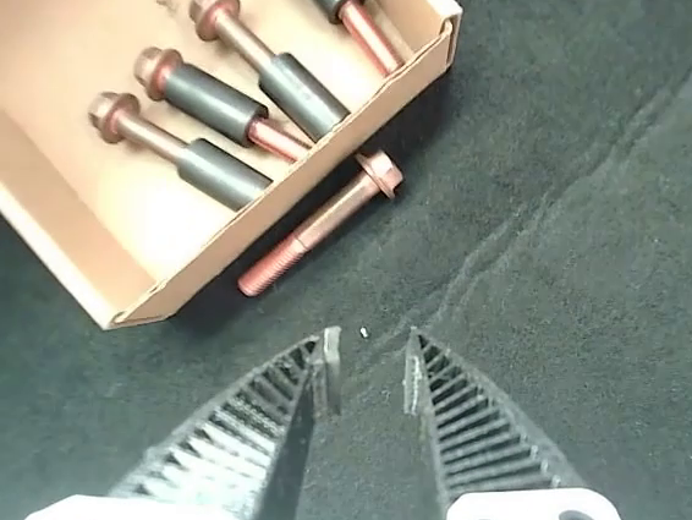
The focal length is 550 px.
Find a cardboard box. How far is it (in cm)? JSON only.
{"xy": [65, 198], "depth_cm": 18.9}
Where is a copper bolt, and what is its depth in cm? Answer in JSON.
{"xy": [320, 224], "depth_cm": 18.7}
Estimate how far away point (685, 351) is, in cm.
18.3
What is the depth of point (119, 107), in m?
0.19
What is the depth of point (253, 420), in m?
0.10
